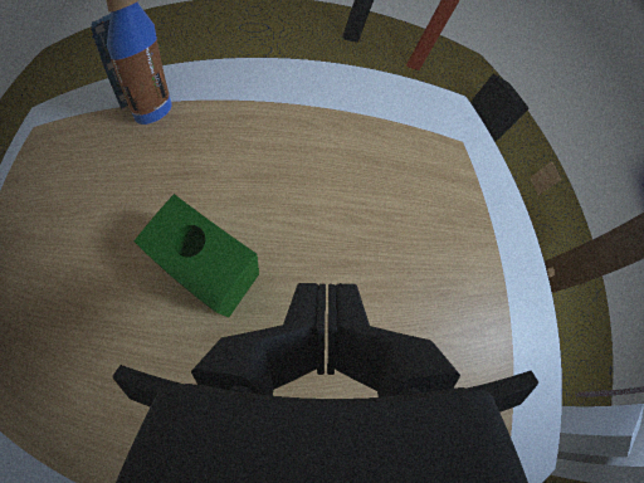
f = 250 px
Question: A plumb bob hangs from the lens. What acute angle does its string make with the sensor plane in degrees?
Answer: ~66 degrees

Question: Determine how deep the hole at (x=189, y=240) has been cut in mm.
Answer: ~17 millimeters

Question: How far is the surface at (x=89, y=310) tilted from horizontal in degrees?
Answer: ~0 degrees

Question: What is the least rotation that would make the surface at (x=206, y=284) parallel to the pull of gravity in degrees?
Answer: ~90 degrees

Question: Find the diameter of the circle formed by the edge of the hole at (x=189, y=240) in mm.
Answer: ~20 millimeters

